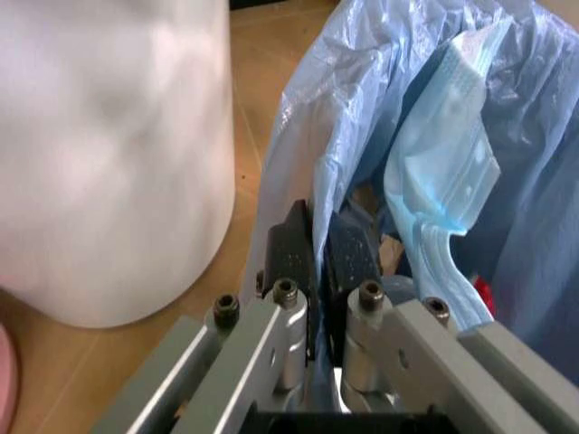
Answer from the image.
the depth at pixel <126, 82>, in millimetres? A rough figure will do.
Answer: Estimated at 191 mm.
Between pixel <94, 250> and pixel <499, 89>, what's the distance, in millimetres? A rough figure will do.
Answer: They're about 325 mm apart.
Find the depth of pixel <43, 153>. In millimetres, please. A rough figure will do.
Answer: 185 mm from the camera.
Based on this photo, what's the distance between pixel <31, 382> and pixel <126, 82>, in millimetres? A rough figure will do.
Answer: Somewhere around 329 mm.
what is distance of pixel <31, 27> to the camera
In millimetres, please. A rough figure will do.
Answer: About 143 mm from the camera.
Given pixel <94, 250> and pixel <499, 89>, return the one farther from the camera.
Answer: Pixel <94, 250>, it's more distant.
